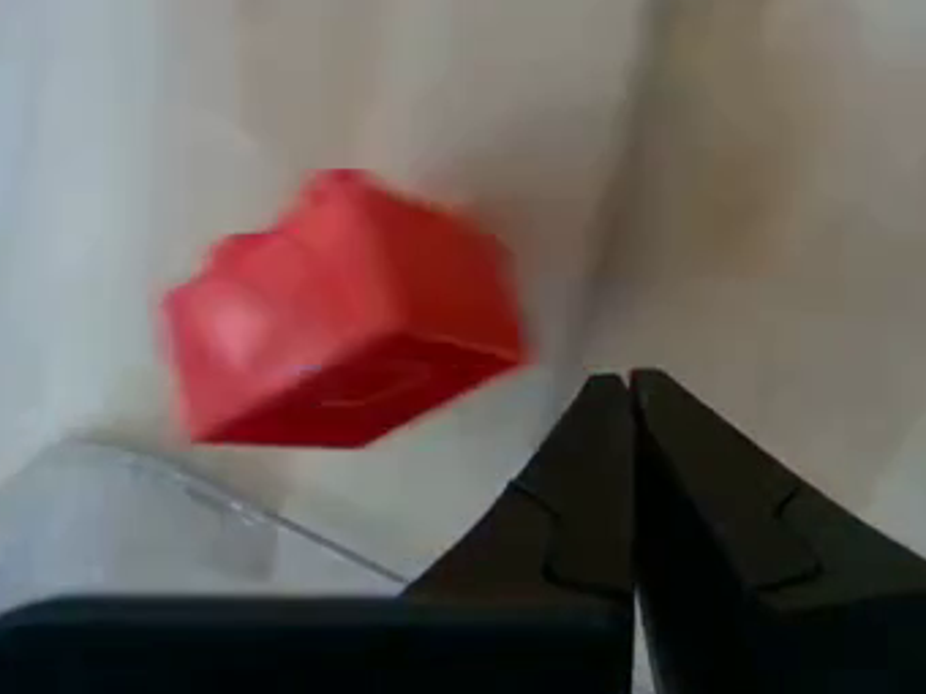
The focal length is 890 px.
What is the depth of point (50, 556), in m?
0.151
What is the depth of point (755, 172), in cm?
11.4
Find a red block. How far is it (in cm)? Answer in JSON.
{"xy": [341, 322], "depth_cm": 9.5}
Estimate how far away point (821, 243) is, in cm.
11.7
